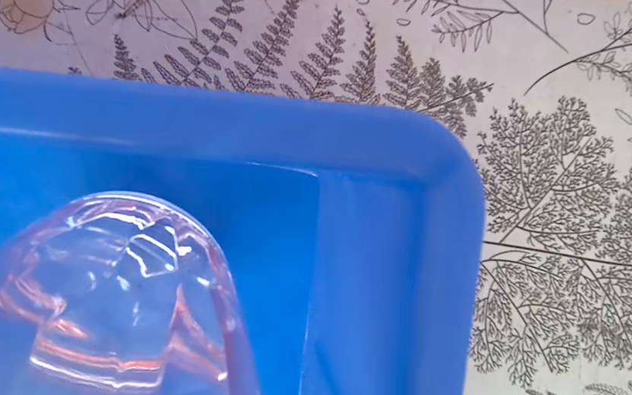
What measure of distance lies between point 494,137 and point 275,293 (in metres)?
0.101

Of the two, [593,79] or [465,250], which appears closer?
[465,250]

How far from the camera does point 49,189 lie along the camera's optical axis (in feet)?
0.572

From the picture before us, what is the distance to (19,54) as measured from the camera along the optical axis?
6.85 inches

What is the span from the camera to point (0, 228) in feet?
0.568

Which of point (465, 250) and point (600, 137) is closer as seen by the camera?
point (465, 250)

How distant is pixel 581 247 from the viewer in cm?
21.7

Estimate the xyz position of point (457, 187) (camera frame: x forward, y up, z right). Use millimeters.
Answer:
(101, 2, 26)

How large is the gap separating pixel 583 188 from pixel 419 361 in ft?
0.465

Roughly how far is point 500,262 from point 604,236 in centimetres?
4.4

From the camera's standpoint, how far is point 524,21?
0.203m

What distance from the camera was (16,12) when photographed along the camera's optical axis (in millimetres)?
172

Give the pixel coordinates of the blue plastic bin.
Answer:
[380,295]

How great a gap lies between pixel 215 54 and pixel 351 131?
0.346ft

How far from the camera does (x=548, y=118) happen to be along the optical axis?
0.685 feet

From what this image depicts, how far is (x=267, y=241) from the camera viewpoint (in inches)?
7.49

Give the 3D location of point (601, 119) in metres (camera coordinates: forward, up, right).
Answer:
(0.212, 0.029, 0.110)
